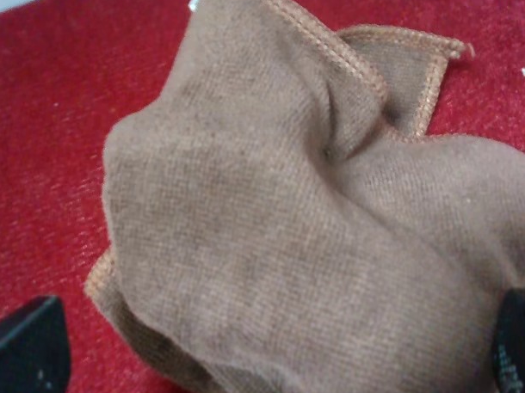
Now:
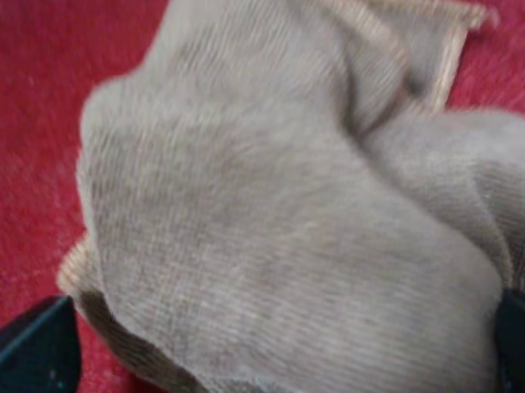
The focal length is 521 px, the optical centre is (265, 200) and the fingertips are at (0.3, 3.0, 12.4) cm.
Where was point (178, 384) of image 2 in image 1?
[191, 379]
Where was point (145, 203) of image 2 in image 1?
[152, 215]
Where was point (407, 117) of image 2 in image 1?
[385, 143]
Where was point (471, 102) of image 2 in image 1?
[451, 125]
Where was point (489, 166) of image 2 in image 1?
[453, 184]
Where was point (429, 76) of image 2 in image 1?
[413, 102]
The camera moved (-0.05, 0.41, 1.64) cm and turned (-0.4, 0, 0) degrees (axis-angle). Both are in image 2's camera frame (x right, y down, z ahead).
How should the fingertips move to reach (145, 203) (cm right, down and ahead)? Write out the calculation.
In image 1: (152, 215)
Lens distortion: small, but the shift is too small to rely on once the turn is undone
Depth: about 12.2 cm
Right of the camera = (x - centre x) * depth / focal length = (145 - 265) * 12.2 / 521 = -2.8 cm
Down from the camera = (y - centre y) * depth / focal length = (203 - 200) * 12.2 / 521 = 0.1 cm
Offset = (right, down, depth) - fingertips = (-2.8, 0.1, 12.2) - (0.3, 3.0, 12.4) = (-3.1, -2.9, -0.2) cm
Between the fingers? no
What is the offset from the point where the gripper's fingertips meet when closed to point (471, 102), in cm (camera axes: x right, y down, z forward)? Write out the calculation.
In image 1: (451, 125)
Lens distortion: small
Corrected for the turn = (451, 125) rotated by (0.4, 0, 0) degrees = (451, 121)
Shift in x = 451 - 471 = -20 px
Pixels from centre = 451 - 265 = 186 px
Depth = (focal length * move right - pixels from centre * move ahead) / shift = (521 * (-0.05) - 186 * 1.64) / (-20) = (-26.05 - 305.04) / (-20) = -331.09 / (-20) = 16.6 cm
Right of the camera = (x - centre x) * depth / focal length = (471 - 265) * 16.6 / 521 = 6.6 cm
Down from the camera = (y - centre y) * depth / focal length = (102 - 200) * 16.6 / 521 = -3.1 cm
Offset = (right, down, depth) - fingertips = (6.6, -3.1, 16.6) - (0.3, 3.0, 12.4) = (6.3, -6.1, 4.2) cm
Between the fingers? no
